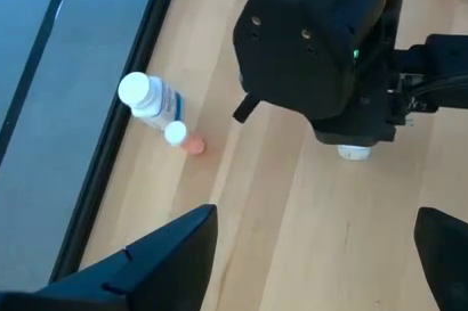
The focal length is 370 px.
Prompt: Is there more horizontal room between the white bottle at (155, 103) and the left edge of the photo than between it and the right edge?
Response: No.

Prompt: Suppose the image were accidentally flipped left-to-right. On which side of centre would the white bottle at (155, 103) then be, left or right?
Response: Right.

